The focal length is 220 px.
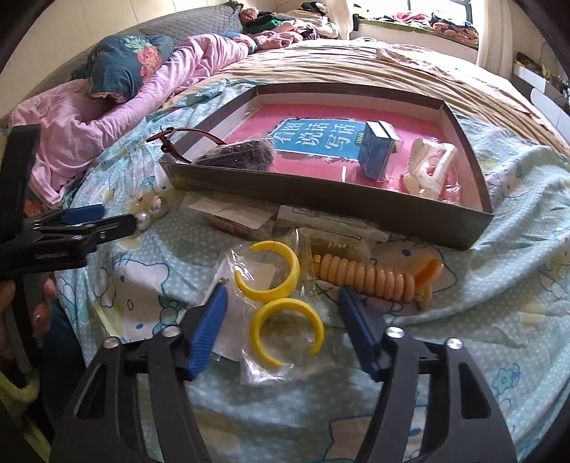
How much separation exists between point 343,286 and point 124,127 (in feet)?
2.16

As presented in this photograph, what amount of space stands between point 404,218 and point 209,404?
162 millimetres

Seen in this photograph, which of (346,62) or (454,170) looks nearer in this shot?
(454,170)

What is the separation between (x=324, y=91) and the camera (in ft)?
0.90

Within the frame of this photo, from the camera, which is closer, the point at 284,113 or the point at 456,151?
the point at 456,151

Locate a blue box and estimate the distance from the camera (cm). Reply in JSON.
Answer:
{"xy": [377, 152], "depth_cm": 15.4}

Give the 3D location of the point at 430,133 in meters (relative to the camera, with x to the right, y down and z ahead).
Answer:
(0.188, -0.128, 0.208)

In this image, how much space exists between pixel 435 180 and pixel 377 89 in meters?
0.20

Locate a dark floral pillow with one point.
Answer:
(120, 67)

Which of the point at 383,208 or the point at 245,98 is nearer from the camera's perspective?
the point at 383,208

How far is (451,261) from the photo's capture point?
0.384 ft

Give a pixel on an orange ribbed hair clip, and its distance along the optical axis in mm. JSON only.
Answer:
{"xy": [377, 280], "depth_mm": 112}

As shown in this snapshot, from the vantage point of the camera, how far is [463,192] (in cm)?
14.1

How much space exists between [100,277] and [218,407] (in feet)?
0.57

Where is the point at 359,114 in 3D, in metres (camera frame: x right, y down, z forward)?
(0.104, -0.164, 0.253)

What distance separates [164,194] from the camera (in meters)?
0.22

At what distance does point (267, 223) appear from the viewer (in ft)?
0.48

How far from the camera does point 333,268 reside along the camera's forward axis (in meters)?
0.12

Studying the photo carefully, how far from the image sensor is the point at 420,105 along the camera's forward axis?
221 millimetres

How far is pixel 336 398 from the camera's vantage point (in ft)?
0.27

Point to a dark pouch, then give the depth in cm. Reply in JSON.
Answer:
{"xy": [238, 156], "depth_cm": 18.3}
